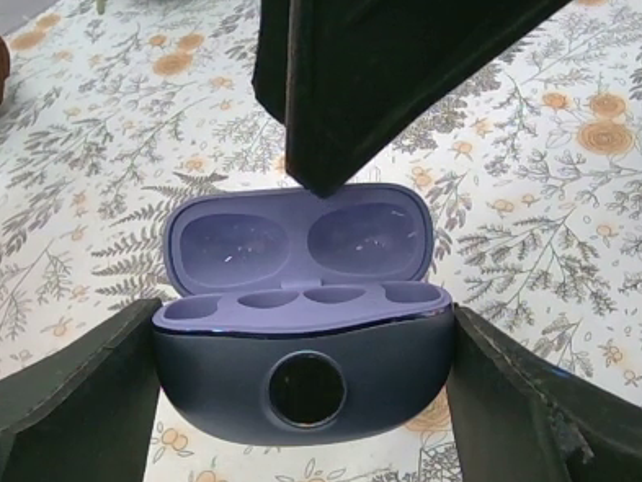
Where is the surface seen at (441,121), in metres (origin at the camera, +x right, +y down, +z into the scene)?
(0.098, -0.097, 0.522)

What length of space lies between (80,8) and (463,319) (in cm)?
74.7

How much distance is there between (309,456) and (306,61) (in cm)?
26.8

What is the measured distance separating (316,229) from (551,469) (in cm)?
8.2

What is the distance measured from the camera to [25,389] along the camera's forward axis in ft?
0.297

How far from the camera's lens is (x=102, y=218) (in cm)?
49.6

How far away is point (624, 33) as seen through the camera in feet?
1.883

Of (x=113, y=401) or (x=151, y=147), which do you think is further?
(x=151, y=147)

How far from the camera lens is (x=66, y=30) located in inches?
28.17

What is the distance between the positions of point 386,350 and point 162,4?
27.35 inches

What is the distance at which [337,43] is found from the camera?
0.125 metres

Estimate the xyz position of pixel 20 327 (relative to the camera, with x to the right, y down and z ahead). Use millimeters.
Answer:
(-206, 59, 433)

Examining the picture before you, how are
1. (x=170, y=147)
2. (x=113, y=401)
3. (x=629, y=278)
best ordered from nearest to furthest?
(x=113, y=401) → (x=629, y=278) → (x=170, y=147)

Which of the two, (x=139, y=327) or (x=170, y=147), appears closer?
(x=139, y=327)

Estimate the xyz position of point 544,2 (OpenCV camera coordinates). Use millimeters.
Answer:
(41, -44, 118)

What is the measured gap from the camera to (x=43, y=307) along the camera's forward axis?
1.451 ft

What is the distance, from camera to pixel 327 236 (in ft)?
0.497

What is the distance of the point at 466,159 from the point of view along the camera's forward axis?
1.605ft

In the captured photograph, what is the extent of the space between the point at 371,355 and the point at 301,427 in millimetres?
20

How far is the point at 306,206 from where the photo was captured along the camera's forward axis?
149 mm

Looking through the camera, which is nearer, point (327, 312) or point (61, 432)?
point (61, 432)

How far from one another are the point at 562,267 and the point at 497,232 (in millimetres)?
49

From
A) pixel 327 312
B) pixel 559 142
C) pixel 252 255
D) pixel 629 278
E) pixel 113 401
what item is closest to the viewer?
pixel 113 401
